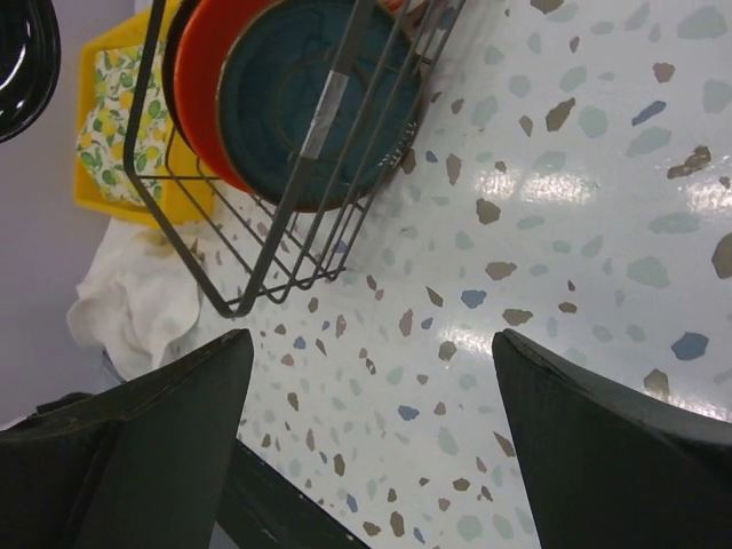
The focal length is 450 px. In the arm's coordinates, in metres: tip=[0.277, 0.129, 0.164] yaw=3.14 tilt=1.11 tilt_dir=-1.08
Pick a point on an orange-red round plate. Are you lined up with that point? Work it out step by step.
Orange-red round plate: at (214, 28)
Where the gripper would land if lowered straight down: (556, 319)
Offset right in the image ≈ -0.129 m
Offset up in the image ≈ 0.164 m
Image right, in the arm's axes = (cos(yaw), sin(yaw)) = (cos(3.14), sin(3.14)) = (-1.000, 0.002)
Image up, in the arm's axes = (-sin(yaw), cos(yaw)) = (-0.002, -1.000)
Move = offset right · image right + offset up · image up = -0.129 · (-1.000, 0.002) + 0.164 · (-0.002, -1.000) = (0.129, -0.164) m
Target = tip + move = (0.277, 0.129) + (0.129, -0.164) = (0.406, -0.035) m
Distance to move = √(0.129² + (-0.164)²) = 0.209 m
Lined up (within 0.02 m)? 0.209 ≥ 0.02, so no
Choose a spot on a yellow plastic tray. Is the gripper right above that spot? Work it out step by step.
Yellow plastic tray: at (176, 206)
Where the gripper would land if lowered straight down: (556, 319)
Offset right in the image ≈ -0.394 m
Offset up in the image ≈ 0.114 m
Image right, in the arm's axes = (cos(yaw), sin(yaw)) = (cos(3.14), sin(3.14)) = (-1.000, 0.002)
Image up, in the arm's axes = (-sin(yaw), cos(yaw)) = (-0.002, -1.000)
Move = offset right · image right + offset up · image up = -0.394 · (-1.000, 0.002) + 0.114 · (-0.002, -1.000) = (0.394, -0.115) m
Target = tip + move = (0.277, 0.129) + (0.394, -0.115) = (0.671, 0.014) m
Distance to move = √(0.394² + (-0.115)²) = 0.410 m
Lined up (within 0.02 m)? 0.410 ≥ 0.02, so no
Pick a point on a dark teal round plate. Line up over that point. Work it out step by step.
Dark teal round plate: at (278, 65)
Where the gripper would land if lowered straight down: (556, 319)
Offset right in the image ≈ -0.113 m
Offset up in the image ≈ 0.149 m
Image right, in the arm's axes = (cos(yaw), sin(yaw)) = (cos(3.14), sin(3.14)) = (-1.000, 0.002)
Image up, in the arm's axes = (-sin(yaw), cos(yaw)) = (-0.002, -1.000)
Move = offset right · image right + offset up · image up = -0.113 · (-1.000, 0.002) + 0.149 · (-0.002, -1.000) = (0.113, -0.149) m
Target = tip + move = (0.277, 0.129) + (0.113, -0.149) = (0.390, -0.020) m
Distance to move = √(0.113² + (-0.149)²) = 0.187 m
Lined up already (within 0.02 m)? 0.187 ≥ 0.02, so no
